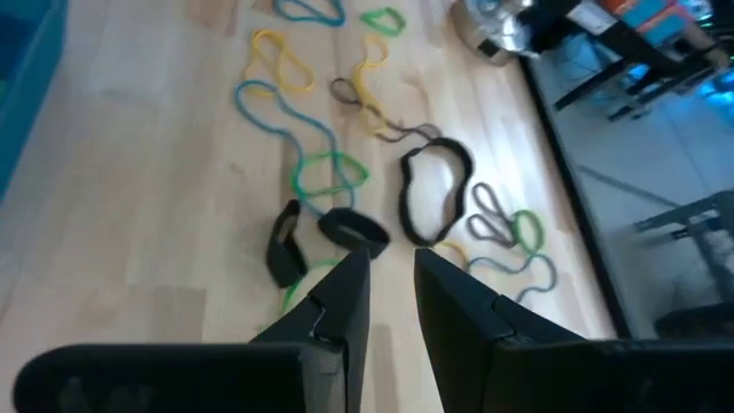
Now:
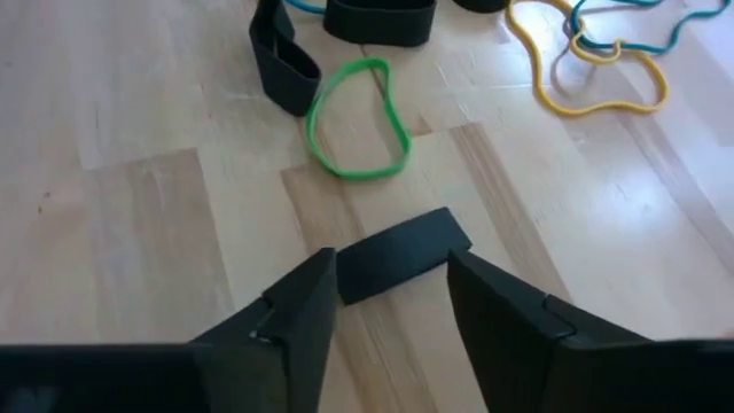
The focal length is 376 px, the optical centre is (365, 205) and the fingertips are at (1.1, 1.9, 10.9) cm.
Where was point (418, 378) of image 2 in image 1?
out of view
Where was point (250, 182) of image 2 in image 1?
[235, 328]
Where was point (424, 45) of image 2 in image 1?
[375, 257]
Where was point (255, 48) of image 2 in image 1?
[272, 232]
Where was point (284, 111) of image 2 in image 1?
[274, 281]
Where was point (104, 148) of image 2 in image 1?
[144, 273]
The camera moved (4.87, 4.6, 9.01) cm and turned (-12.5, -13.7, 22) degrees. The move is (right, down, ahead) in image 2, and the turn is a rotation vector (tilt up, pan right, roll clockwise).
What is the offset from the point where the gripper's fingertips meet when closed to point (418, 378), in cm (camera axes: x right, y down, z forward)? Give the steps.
Match in image 1: out of view, so can't triangulate
Estimated depth ≈ 13.8 cm
Right of the camera = (x - centre x) * depth / focal length = (418 - 365) * 13.8 / 376 = 1.9 cm
Down from the camera = (y - centre y) * depth / focal length = (378 - 205) * 13.8 / 376 = 6.3 cm
From the fingertips = (right, down, depth) - fingertips = (1.9, 6.3, 13.8) - (1.1, 1.9, 10.9) = (0.8, 4.4, 2.9) cm
Is that point where the fingertips would close? no
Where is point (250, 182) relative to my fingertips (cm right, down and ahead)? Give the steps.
Match in image 1: (235, 328)
Lens distortion: small
Without the rotation = (235, 328) rotated by (12.5, 13.7, -22) degrees = (367, 260)
Shift in x = 367 - 250 = 117 px
Pixels from centre = 367 - 365 = 2 px
Depth = (focal length * move right - pixels from centre * move ahead) / shift = (376 * 4.87 - 2 * 9.01) / 117 = (1831.12 - 18.02) / 117 = 1813.1 / 117 = 15.5 cm
Right of the camera = (x - centre x) * depth / focal length = (250 - 365) * 15.5 / 376 = -4.7 cm
Down from the camera = (y - centre y) * depth / focal length = (182 - 205) * 15.5 / 376 = -0.9 cm
From the fingertips = (right, down, depth) - fingertips = (-4.7, -0.9, 15.5) - (1.1, 1.9, 10.9) = (-5.8, -2.8, 4.6) cm
Is that point where the fingertips would close? no
